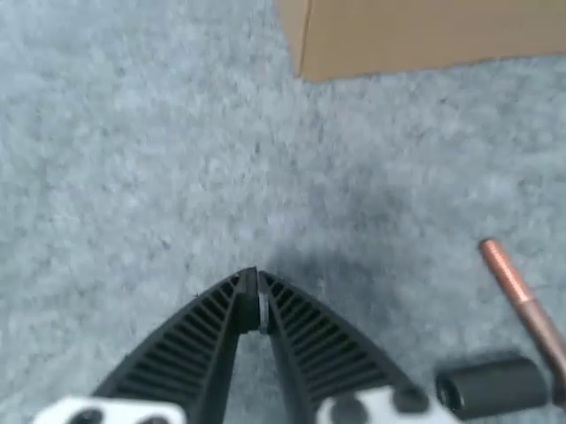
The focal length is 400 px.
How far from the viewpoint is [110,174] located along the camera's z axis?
13.5cm

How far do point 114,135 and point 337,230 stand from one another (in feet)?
0.281

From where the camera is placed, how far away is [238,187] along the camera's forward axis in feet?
0.470

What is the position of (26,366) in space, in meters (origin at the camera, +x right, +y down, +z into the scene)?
(-0.072, 0.046, 0.117)

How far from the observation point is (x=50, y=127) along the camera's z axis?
137 mm

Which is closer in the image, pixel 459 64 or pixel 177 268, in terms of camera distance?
pixel 177 268

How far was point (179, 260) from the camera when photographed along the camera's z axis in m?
0.133

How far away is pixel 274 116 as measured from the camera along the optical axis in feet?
0.501

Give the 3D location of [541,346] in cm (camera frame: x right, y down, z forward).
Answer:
(9.7, 5.1, 14.6)

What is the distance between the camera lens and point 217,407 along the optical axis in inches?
3.46

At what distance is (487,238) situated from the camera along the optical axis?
158mm

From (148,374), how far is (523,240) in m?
0.149

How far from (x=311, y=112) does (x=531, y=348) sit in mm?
121

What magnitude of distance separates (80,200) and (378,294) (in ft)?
0.352

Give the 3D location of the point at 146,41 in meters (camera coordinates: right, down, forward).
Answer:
(-0.048, -0.062, 0.151)

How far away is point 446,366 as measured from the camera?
0.473 feet

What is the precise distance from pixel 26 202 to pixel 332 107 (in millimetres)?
113

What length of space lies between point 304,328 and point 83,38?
0.130m

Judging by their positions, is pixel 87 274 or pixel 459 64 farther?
pixel 459 64

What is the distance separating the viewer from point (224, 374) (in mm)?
95
